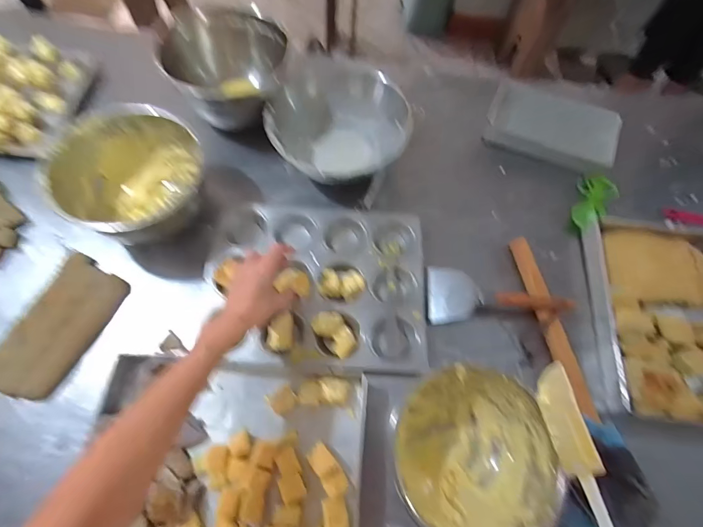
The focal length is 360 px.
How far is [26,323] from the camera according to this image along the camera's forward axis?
0.500 m

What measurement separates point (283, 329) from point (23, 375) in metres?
0.349

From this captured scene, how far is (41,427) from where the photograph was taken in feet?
1.547

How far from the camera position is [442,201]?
2.136ft

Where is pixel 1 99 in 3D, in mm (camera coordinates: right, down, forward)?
(-627, -294, 641)

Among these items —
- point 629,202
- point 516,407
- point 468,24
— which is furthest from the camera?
point 468,24

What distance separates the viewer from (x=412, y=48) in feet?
6.800

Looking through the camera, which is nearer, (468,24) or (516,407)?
(516,407)

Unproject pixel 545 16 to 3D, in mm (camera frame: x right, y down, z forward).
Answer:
(795, -1011, 1468)

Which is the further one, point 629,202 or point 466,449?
point 629,202

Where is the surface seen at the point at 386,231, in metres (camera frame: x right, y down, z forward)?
(0.059, -0.053, 0.600)

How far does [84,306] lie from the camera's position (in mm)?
523

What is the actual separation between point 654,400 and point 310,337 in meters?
0.476

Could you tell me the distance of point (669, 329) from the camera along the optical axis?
0.573 m

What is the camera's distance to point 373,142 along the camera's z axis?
681mm

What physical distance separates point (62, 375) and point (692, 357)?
3.029 ft

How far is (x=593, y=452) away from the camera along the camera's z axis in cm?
29.0

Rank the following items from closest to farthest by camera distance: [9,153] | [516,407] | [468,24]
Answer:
1. [516,407]
2. [9,153]
3. [468,24]

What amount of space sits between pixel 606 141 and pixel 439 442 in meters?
0.614

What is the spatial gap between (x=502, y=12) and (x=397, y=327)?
1946 millimetres

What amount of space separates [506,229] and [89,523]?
62.8 cm

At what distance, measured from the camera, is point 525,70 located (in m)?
1.671

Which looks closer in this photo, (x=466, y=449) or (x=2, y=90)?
(x=466, y=449)
